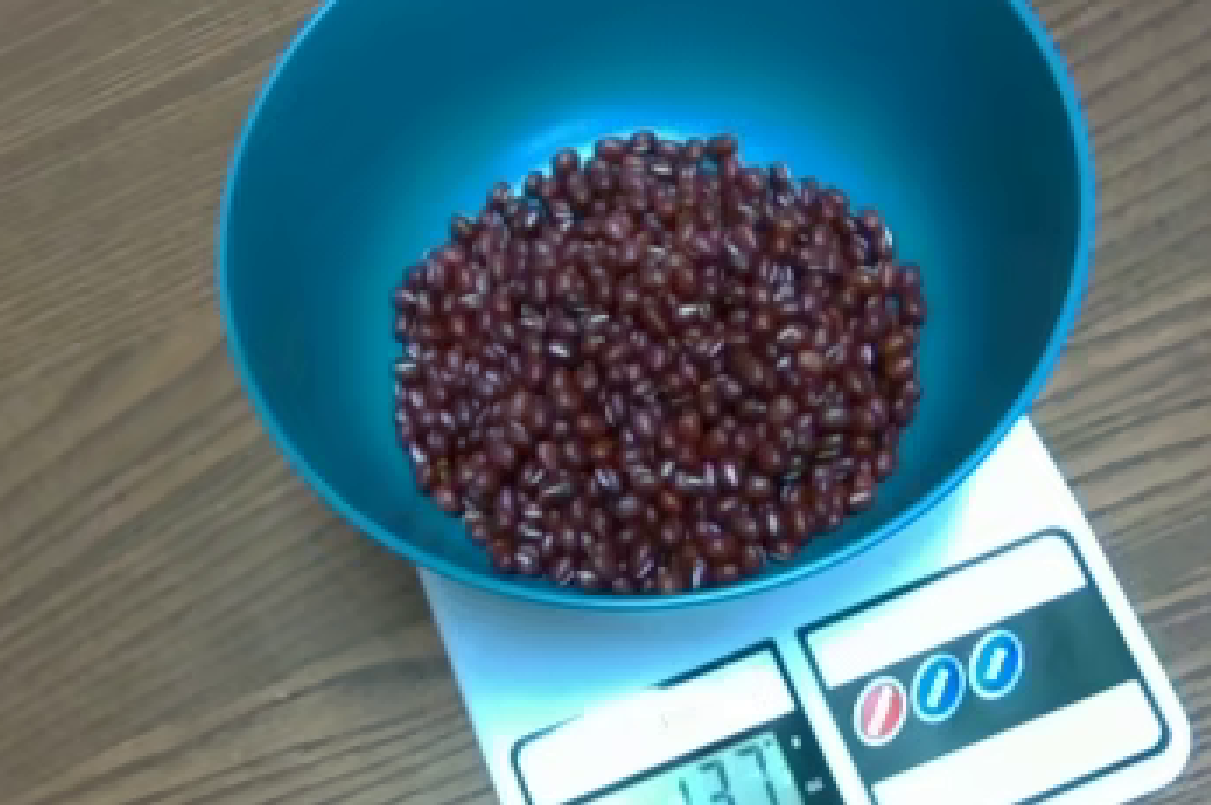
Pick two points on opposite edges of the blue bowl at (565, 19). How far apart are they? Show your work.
Actual span ~ 16.6 cm
Edges: (218, 252), (1090, 252)
Span in pixels = 1090 - 218 = 872 px
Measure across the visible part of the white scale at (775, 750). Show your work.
Actual span ~ 15.3 cm
Edges: (497, 796), (1111, 570)
Span in pixels = sqrt((1111 - 497)**2 + (796 - 570)**2) = 654 px
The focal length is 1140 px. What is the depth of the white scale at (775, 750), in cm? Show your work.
Distance = focal length * actual span / span in pixels = 1140 * 15.3 / 654 = 26.7 cm
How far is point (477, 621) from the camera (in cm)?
28.3
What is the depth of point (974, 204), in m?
0.247
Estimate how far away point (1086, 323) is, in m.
0.304
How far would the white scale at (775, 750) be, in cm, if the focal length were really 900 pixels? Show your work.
Distance = focal length * actual span / span in pixels = 900 * 15.3 / 654 = 21.1 cm
